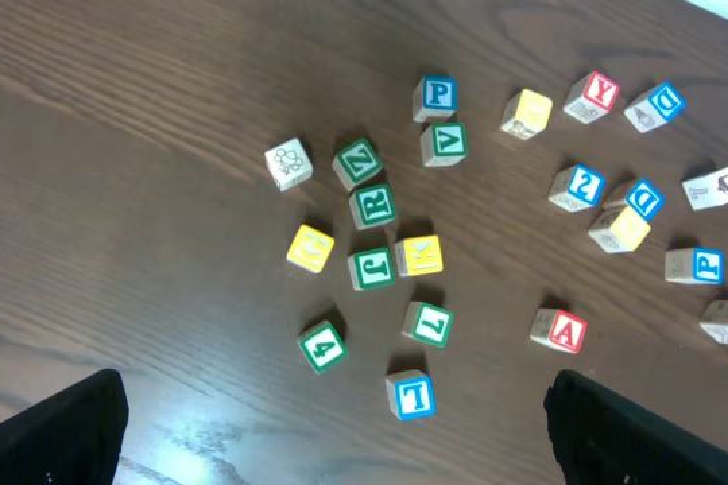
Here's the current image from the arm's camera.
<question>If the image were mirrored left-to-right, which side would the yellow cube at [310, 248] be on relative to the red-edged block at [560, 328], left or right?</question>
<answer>right</answer>
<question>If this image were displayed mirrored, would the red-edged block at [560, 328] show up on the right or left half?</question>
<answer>left</answer>
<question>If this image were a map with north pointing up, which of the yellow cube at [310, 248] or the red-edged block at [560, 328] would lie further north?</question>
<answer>the yellow cube</answer>
